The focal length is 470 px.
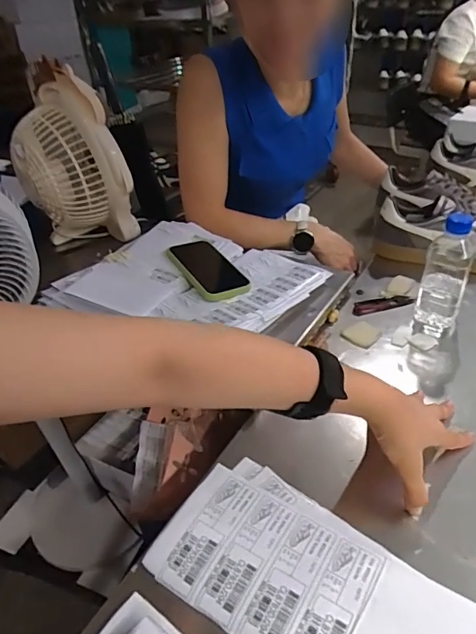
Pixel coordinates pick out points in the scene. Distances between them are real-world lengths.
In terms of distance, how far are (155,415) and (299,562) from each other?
1.324 ft

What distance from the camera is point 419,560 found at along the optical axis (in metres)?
0.41

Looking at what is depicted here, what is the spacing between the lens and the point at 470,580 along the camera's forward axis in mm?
399

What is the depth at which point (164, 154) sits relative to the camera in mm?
2276

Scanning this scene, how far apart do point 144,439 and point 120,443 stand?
0.40 metres

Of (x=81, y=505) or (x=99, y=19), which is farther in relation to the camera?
(x=99, y=19)

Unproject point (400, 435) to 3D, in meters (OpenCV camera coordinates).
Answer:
(0.151, 0.111, 0.434)

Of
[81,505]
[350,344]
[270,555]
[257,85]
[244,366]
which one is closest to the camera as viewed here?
[244,366]

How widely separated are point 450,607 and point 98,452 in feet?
2.83

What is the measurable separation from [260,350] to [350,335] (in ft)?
1.07

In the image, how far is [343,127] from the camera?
3.121ft

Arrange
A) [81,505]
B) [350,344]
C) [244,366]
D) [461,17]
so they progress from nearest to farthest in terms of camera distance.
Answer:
[244,366] → [350,344] → [81,505] → [461,17]

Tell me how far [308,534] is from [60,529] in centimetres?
82.4

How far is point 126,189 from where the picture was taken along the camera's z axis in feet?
2.59

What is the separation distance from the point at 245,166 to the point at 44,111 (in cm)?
34.3

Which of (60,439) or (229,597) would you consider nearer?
(229,597)

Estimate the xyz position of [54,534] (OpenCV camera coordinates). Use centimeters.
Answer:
(-40.7, 48.3, 103.6)

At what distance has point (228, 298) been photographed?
0.64 metres

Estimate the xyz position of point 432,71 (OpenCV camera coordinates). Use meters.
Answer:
(0.835, -1.050, 1.998)

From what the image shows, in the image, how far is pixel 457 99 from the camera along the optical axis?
2.02 meters

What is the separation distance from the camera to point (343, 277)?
2.420 ft

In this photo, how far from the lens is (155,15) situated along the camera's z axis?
176.9 centimetres

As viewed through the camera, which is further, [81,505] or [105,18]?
[105,18]
